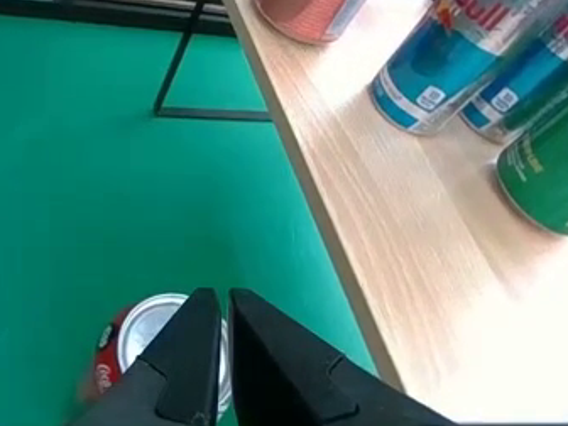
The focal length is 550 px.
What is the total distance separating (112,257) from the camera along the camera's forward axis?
0.373 metres

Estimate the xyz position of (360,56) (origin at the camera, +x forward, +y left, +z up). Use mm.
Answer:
(380, -49, 103)

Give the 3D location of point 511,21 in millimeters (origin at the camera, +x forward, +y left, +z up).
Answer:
(294, -109, 94)

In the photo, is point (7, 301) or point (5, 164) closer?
point (7, 301)

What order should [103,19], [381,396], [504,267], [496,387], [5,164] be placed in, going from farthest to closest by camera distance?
1. [103,19]
2. [5,164]
3. [504,267]
4. [496,387]
5. [381,396]

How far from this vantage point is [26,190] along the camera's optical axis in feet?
1.211

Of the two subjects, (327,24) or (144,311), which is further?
(327,24)

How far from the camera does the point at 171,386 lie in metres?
0.065

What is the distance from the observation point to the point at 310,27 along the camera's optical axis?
33.7cm

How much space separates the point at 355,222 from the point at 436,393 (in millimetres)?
87

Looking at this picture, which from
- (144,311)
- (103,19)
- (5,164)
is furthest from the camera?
(103,19)

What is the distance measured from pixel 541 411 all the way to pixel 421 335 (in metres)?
0.064

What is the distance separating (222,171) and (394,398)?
0.411 metres

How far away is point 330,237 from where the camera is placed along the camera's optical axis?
11.05 inches

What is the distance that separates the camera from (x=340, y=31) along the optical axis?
348 millimetres

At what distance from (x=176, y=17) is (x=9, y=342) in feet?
1.194

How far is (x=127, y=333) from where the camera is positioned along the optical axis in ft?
0.728

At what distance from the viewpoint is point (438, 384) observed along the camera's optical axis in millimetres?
252

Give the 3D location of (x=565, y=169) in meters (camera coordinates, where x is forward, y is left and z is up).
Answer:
(0.322, -0.146, 0.023)

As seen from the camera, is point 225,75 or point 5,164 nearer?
point 5,164

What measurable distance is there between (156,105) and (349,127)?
204mm

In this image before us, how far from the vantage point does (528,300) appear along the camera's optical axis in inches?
12.29

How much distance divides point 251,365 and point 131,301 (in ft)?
0.969
